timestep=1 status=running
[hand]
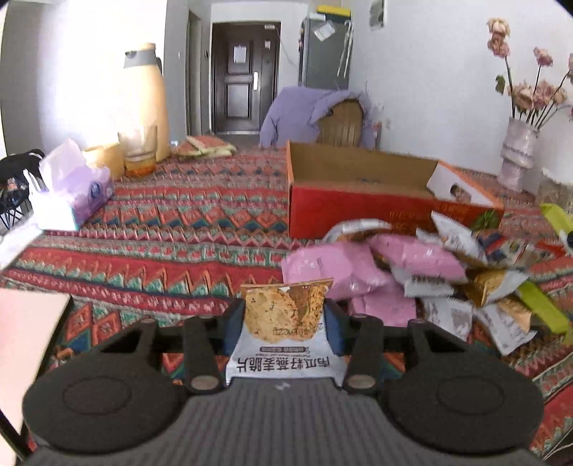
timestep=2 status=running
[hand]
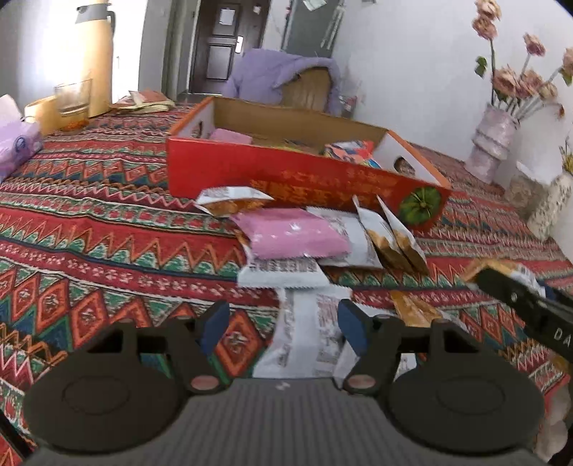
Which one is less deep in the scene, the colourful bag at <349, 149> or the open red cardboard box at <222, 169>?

From the camera's viewpoint, the closer of the colourful bag at <349, 149> and the open red cardboard box at <222, 169> is the open red cardboard box.

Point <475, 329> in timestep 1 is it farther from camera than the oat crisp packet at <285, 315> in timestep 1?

yep

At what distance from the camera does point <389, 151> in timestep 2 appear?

Point <389, 151> in timestep 2 appears at a camera distance of 42.5 cm.

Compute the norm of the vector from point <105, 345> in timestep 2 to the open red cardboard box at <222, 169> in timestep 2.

distance from point <105, 345> in timestep 2 to the open red cardboard box at <222, 169> in timestep 2 is roughly 20.5 cm

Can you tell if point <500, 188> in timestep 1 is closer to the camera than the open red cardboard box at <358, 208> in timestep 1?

nope

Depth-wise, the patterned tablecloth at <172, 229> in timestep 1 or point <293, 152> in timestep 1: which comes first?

Of the patterned tablecloth at <172, 229> in timestep 1 and point <293, 152> in timestep 1, the lower depth value goes to the patterned tablecloth at <172, 229> in timestep 1.

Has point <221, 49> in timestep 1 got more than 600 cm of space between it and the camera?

nope

